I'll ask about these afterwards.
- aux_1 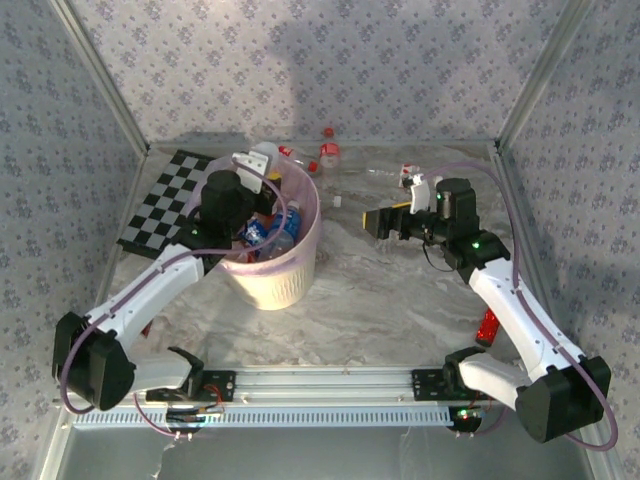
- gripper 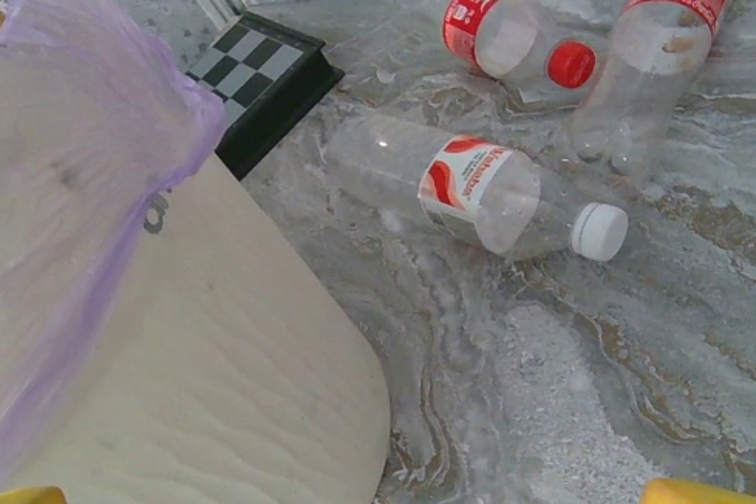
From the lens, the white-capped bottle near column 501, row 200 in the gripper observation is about 0.364 metres away.
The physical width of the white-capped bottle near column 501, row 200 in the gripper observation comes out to 0.064 metres.
